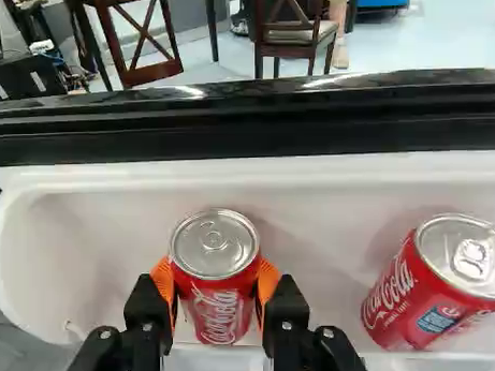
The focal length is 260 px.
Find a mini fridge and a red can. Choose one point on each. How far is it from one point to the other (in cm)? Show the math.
Mini fridge: at (35, 206), depth ~ 16.0 cm
Red can: at (461, 269), depth ~ 12.8 cm
Gap in the image plane ~ 24.0 cm
Depth gap = 16.0 - 12.8 = 3.2 cm
Straight-line distance = sqrt(gap in the image plane**2 + depth gap**2) = sqrt(24.0**2 + 3.2**2) = 24.2 cm
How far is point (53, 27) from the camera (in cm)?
221.7
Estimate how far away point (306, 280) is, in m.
0.210
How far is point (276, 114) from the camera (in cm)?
11.8
